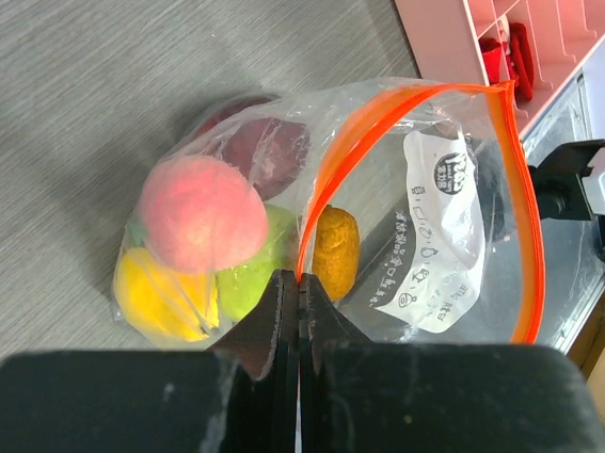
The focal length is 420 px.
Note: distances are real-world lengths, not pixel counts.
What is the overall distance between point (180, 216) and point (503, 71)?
379 mm

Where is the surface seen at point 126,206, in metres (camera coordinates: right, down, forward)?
(-0.129, -0.015, 0.308)

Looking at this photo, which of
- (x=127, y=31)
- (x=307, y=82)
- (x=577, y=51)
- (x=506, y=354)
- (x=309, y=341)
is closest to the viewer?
(x=506, y=354)

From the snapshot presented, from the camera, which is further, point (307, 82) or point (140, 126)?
point (307, 82)

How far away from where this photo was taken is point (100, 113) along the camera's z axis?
0.940ft

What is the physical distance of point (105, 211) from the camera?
301 millimetres

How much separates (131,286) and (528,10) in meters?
0.48

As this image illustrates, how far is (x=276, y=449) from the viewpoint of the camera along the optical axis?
0.07 meters

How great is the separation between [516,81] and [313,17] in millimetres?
241

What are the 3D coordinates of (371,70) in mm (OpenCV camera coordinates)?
(70, -156, 419)

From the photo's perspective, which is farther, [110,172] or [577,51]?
[577,51]

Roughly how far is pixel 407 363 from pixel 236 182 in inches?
8.58

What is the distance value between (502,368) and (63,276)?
31.9cm

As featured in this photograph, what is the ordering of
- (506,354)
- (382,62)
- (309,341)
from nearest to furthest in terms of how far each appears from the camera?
(506,354) → (309,341) → (382,62)

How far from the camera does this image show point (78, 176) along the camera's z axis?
0.939 feet

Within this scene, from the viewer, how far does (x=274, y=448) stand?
6.6 centimetres

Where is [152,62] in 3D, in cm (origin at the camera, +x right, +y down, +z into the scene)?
(-10.8, -11.8, 29.9)

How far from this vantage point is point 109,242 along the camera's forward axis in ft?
1.00

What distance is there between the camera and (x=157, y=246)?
23.9cm

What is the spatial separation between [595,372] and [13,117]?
1.39 m

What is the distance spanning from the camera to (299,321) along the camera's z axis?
9.7 centimetres

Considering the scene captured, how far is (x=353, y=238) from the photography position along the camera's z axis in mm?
299
